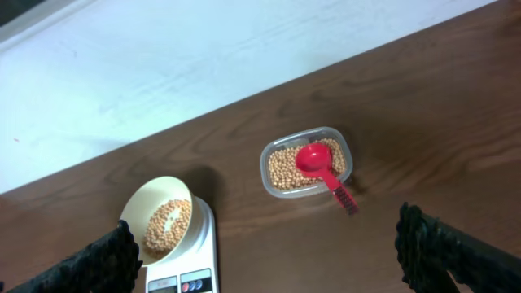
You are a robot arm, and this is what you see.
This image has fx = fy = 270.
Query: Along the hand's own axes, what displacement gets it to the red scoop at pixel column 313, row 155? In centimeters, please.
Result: right 10.0; down 14.8; forward 36.2
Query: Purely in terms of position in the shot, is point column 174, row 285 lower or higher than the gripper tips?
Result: lower
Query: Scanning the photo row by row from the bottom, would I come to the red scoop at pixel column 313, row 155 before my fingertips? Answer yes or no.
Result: no
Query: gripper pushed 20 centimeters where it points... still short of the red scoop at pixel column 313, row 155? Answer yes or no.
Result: yes
